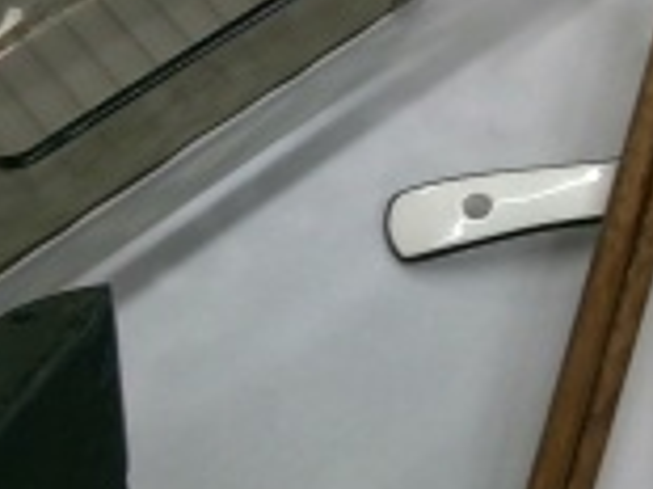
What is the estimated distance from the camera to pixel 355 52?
0.228 metres

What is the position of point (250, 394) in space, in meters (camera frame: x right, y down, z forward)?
(-0.015, 0.031, 0.191)

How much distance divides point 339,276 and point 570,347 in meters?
0.052

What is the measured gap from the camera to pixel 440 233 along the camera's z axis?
0.656ft

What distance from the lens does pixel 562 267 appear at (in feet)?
0.667

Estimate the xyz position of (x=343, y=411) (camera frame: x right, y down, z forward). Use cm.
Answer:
(0.4, 3.5, 19.0)

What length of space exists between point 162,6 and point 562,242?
0.113 m

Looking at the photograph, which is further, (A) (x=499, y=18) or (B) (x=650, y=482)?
(A) (x=499, y=18)

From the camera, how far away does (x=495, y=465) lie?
18.5 centimetres

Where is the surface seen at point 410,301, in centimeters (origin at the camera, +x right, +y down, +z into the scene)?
(1.9, 1.3, 20.0)

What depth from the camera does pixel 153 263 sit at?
0.204m

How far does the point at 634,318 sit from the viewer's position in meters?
0.187

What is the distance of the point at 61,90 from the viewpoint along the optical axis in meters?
0.220

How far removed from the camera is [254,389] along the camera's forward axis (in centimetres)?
19.2

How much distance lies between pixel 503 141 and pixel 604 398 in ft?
0.222

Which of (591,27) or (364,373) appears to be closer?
(364,373)

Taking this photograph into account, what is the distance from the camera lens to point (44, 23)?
15.5 cm

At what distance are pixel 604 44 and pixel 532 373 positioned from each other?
90 mm
